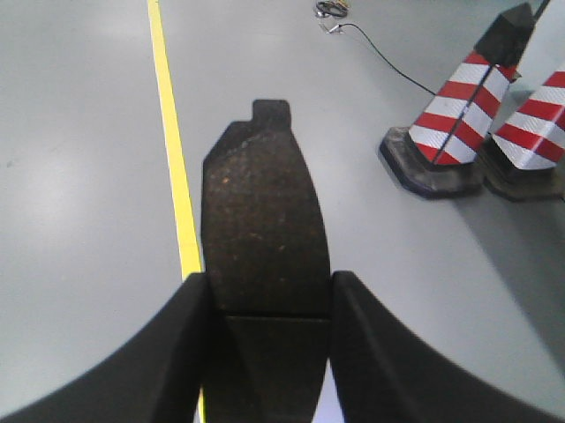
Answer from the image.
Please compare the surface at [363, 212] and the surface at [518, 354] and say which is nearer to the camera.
the surface at [518, 354]

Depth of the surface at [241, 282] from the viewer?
0.4 feet

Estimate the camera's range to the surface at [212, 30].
7.2 feet

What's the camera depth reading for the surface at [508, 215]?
5.5 feet

